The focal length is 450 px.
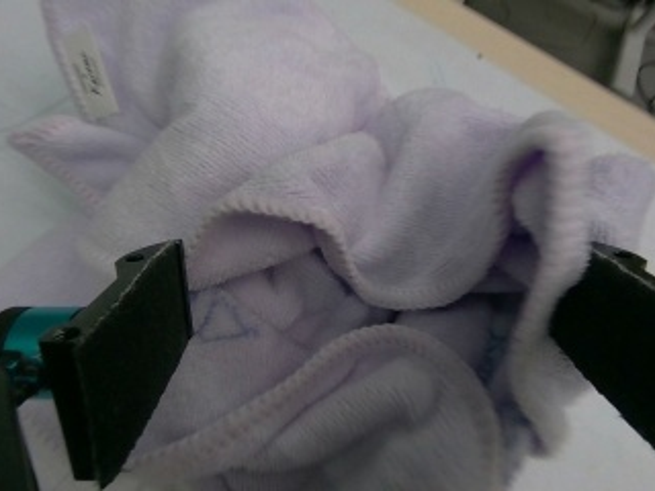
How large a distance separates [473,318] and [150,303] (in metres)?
0.085

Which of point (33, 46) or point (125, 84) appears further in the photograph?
point (33, 46)

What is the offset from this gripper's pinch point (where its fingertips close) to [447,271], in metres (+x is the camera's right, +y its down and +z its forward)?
(0.023, 0.000, 0.001)

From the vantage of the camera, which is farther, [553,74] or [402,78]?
[553,74]

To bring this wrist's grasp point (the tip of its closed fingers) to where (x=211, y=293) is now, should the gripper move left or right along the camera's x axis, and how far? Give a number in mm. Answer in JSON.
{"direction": "left", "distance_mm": 43}

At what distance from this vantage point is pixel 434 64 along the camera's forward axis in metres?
0.257

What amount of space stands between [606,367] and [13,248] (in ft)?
0.590

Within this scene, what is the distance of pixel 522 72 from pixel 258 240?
9.31 inches

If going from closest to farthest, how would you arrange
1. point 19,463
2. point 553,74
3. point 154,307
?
point 19,463, point 154,307, point 553,74

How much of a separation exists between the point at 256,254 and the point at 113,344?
0.193ft

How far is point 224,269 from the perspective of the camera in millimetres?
124

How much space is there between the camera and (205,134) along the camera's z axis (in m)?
0.119

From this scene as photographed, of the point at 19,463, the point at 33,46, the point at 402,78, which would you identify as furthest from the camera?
the point at 402,78

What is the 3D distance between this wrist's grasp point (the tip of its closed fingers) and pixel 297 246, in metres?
0.021

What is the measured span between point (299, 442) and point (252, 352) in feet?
0.103

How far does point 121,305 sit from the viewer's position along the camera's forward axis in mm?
70

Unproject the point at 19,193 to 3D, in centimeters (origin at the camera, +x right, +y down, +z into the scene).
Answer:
(-11.7, -2.0, 16.6)

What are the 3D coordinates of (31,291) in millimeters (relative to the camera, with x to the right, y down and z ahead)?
(-97, 15, 144)

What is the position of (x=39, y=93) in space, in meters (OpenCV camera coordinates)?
(-0.124, -0.066, 0.189)

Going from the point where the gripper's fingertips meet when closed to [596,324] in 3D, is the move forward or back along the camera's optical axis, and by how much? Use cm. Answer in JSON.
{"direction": "back", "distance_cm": 3.0}

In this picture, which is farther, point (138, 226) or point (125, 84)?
point (125, 84)

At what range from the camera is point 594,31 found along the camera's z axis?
157.1cm

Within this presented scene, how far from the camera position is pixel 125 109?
0.532 feet

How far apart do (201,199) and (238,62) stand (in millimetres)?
43

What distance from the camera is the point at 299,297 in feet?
0.466

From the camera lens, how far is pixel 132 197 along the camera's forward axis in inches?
4.90

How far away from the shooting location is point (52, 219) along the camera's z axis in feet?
0.539
